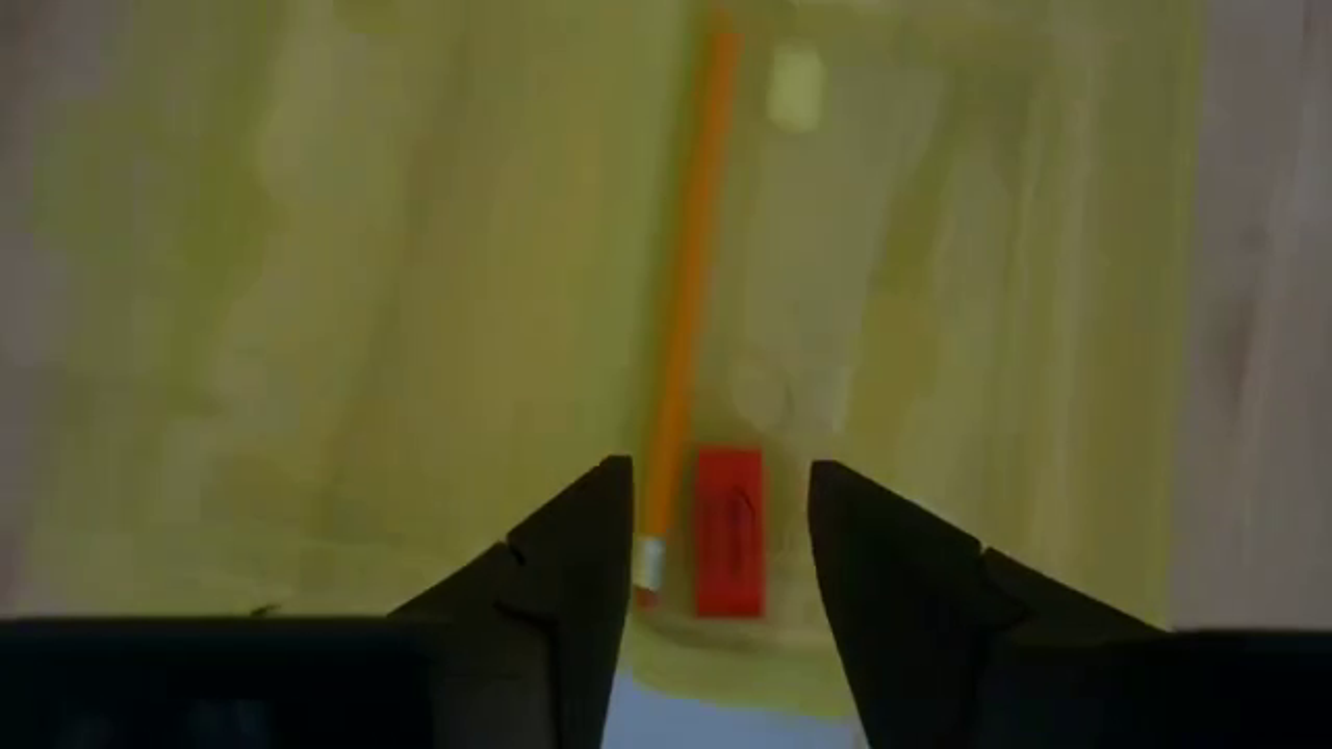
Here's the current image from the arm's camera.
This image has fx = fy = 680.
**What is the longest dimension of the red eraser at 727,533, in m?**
0.048 m

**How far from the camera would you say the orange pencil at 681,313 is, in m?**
0.203 m

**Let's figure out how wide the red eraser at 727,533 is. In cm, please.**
1.9 cm

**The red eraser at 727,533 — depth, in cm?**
19.1 cm

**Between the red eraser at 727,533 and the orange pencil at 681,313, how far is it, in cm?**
6.6 cm

